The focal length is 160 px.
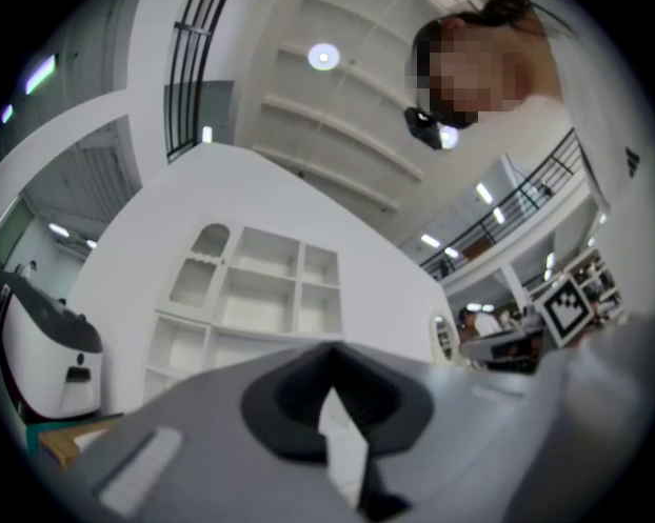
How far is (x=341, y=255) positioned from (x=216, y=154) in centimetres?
214.0

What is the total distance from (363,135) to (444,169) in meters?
3.052

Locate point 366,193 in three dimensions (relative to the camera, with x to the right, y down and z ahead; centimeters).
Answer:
(144.7, -253.6, 550.1)

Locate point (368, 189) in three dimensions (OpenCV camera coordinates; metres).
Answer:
(1.493, -2.666, 5.500)

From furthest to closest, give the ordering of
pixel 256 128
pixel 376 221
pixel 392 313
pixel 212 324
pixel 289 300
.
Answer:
1. pixel 376 221
2. pixel 256 128
3. pixel 392 313
4. pixel 289 300
5. pixel 212 324

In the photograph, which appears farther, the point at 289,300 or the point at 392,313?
the point at 392,313

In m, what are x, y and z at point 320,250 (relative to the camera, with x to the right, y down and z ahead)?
(-0.050, -0.078, 1.159)

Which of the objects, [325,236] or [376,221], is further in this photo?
[376,221]

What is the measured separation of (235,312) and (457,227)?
8273 millimetres

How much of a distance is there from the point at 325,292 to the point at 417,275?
63.13 inches

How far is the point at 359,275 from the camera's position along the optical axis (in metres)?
1.490

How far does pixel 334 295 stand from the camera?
1.049m

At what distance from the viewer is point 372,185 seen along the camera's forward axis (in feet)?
17.835

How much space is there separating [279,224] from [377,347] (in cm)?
134.9

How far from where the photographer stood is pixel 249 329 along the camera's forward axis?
0.651 m

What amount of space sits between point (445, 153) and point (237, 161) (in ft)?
20.590

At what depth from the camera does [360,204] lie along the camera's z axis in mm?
6014

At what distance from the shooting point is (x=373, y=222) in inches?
265.75

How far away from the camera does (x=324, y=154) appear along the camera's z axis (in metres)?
4.539

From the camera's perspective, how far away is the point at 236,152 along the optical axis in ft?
6.112

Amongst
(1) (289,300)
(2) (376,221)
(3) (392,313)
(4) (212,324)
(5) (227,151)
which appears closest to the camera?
(4) (212,324)

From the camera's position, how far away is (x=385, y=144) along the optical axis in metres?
4.287
